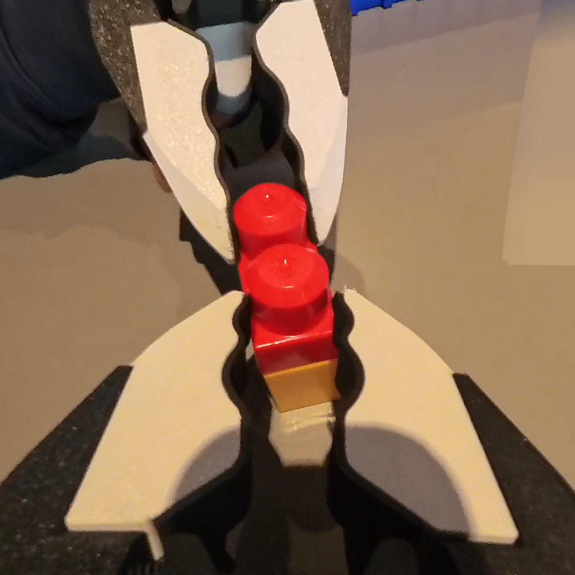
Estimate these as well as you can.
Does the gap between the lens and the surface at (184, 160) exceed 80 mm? yes
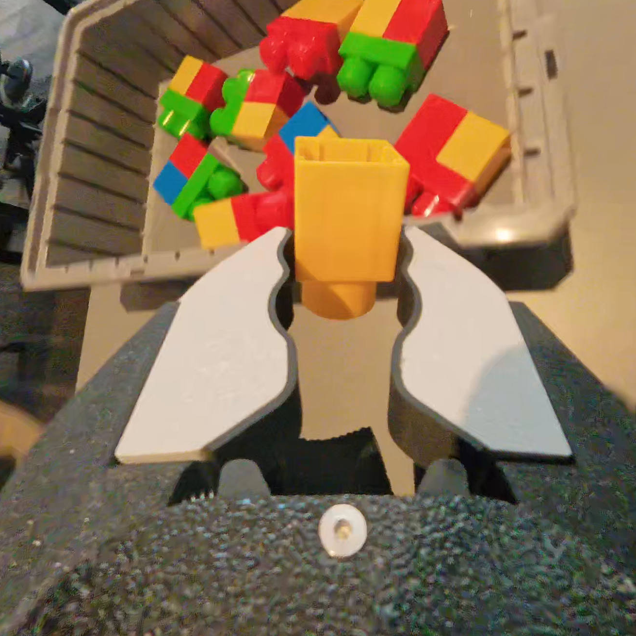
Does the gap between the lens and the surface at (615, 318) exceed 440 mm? no
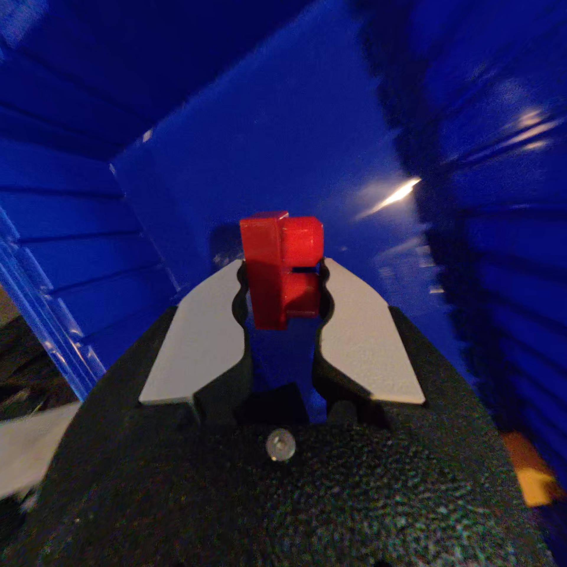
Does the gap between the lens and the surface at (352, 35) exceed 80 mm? yes
